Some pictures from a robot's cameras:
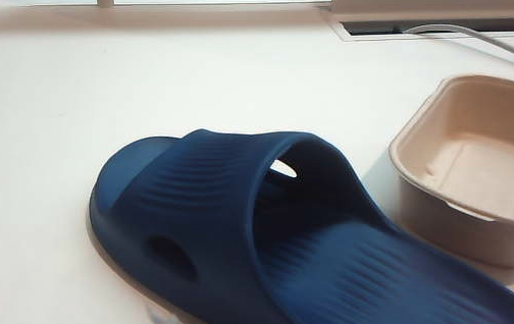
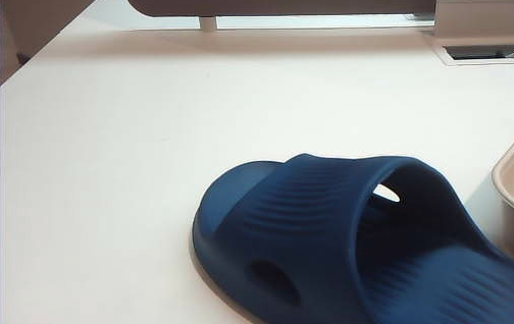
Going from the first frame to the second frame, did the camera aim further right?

No

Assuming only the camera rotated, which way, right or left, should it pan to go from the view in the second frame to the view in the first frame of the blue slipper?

Right

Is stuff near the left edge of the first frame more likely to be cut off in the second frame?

No

